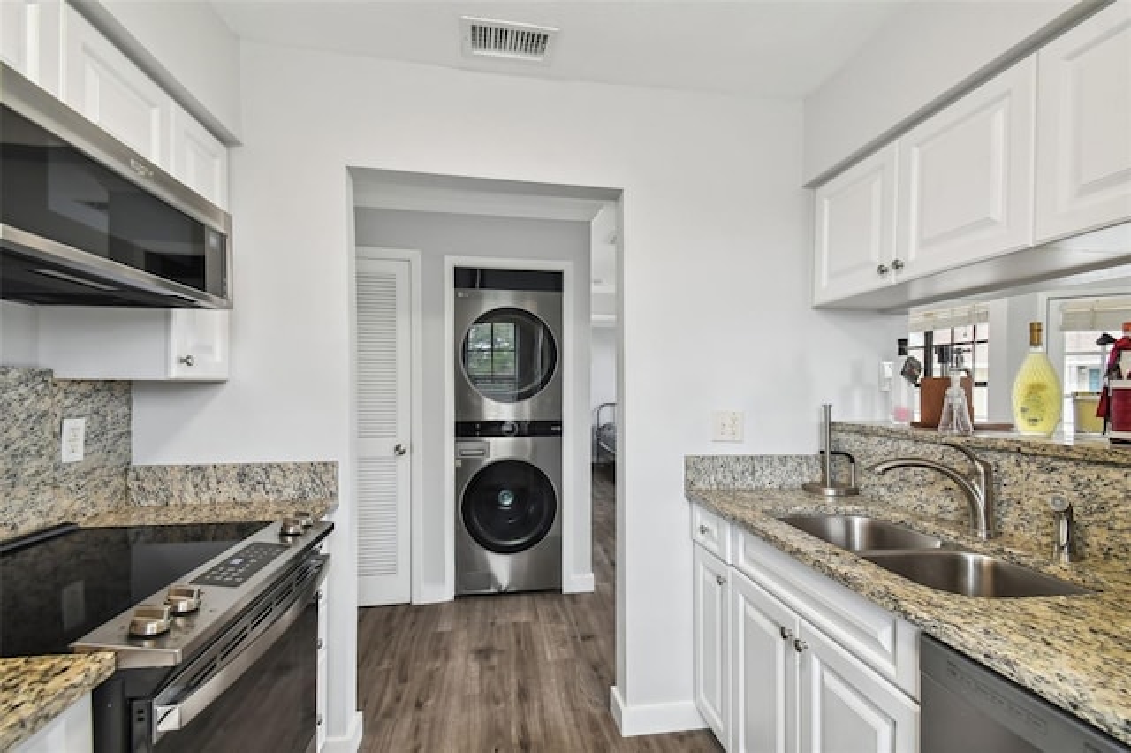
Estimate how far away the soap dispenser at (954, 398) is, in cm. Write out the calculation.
Opposite edges: (956, 369), (956, 435)
Actual size ~ 21.3 cm
Size in pixels = 435 - 369 = 66 px
Focal length ~ 530 px
Depth = focal length * actual size / size in pixels = 530 * 21.3 / 66 = 171.0 cm
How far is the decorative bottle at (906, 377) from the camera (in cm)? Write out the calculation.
Opposite edges: (907, 339), (897, 423)
Actual size ~ 34.0 cm
Size in pixels = sqrt((907 - 897)**2 + (423 - 339)**2) = 85 px
Depth = focal length * actual size / size in pixels = 530 * 34.0 / 85 = 212.0 cm
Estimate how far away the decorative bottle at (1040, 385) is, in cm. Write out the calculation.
Opposite edges: (1040, 321), (1032, 435)
Actual size ~ 32.9 cm
Size in pixels = sqrt((1040 - 1032)**2 + (435 - 321)**2) = 114 px
Depth = focal length * actual size / size in pixels = 530 * 32.9 / 114 = 153.0 cm
